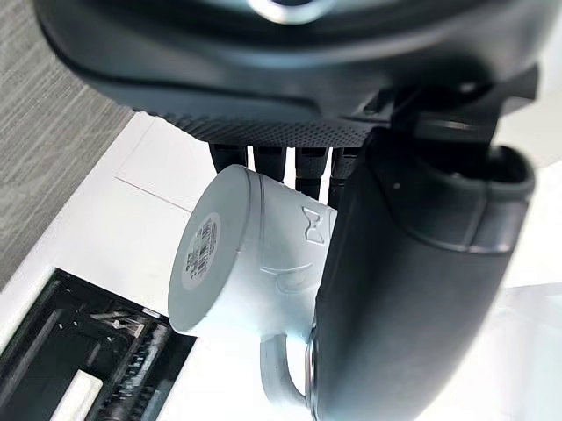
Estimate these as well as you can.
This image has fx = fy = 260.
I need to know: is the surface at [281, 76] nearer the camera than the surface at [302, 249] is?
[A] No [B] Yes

[B]

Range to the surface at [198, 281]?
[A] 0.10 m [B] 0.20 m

[A]

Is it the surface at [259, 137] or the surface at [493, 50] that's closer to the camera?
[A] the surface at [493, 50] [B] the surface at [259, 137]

[A]

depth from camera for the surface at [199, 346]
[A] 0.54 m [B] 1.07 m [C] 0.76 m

[B]

